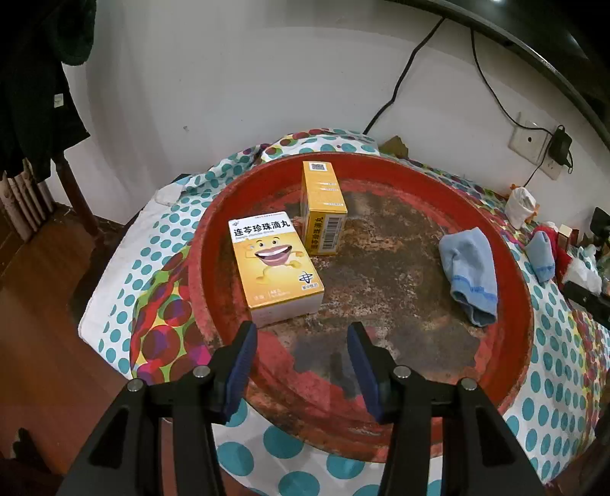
camera-to-folded light-blue sock at pixel x=469, y=275 distance: 17 cm
more distant: the surface at x=341, y=234 or the surface at x=255, y=187: the surface at x=255, y=187
the surface at x=277, y=151 camera range: 35 cm
